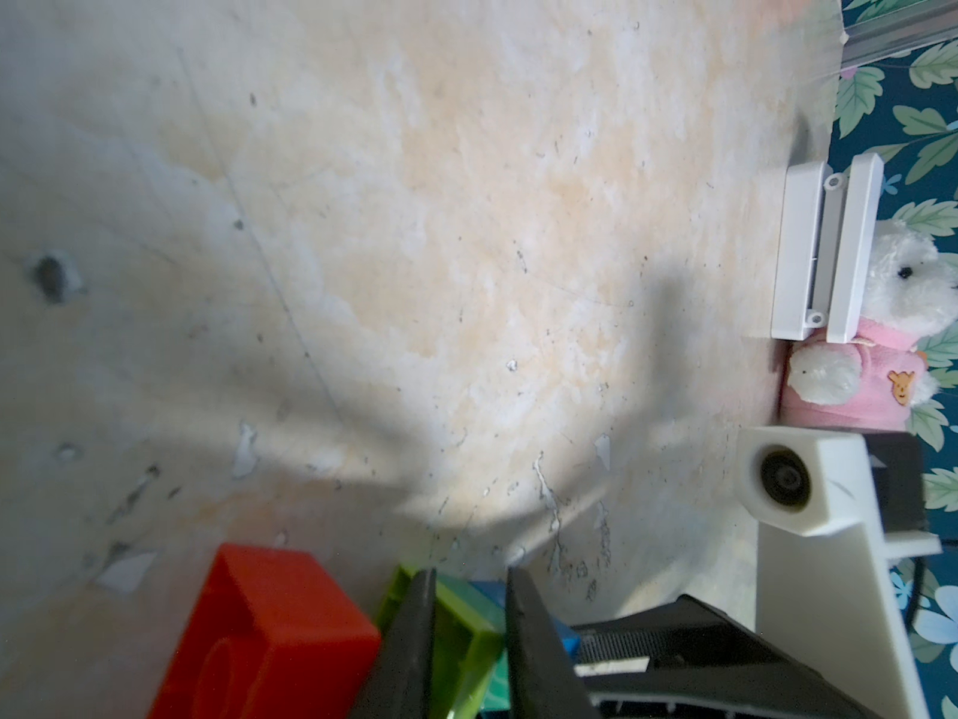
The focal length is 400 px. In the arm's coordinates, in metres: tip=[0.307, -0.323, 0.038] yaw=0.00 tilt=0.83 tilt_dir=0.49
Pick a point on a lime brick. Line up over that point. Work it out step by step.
Lime brick: at (473, 648)
Going straight down, the gripper lands at: (474, 589)
Offset right in the picture ≈ -0.009 m
Offset up in the picture ≈ -0.004 m
Picture right, in the arm's axes = (cos(yaw), sin(yaw)) = (cos(0.00), sin(0.00)) = (1.000, 0.000)
Picture up, in the arm's axes = (-sin(yaw), cos(yaw)) = (0.000, 1.000)
Move = offset right * picture right + offset up * picture up = -0.009 * (1.000, 0.000) + (-0.004) * (0.000, 1.000) = (-0.009, -0.004) m
Goal = tip + move = (0.307, -0.323) + (-0.009, -0.004) = (0.298, -0.327) m
Length of the move = sqrt((-0.009)^2 + (-0.004)^2) = 0.010 m
Lined up already (within 0.02 m)? 0.010 < 0.02, so yes
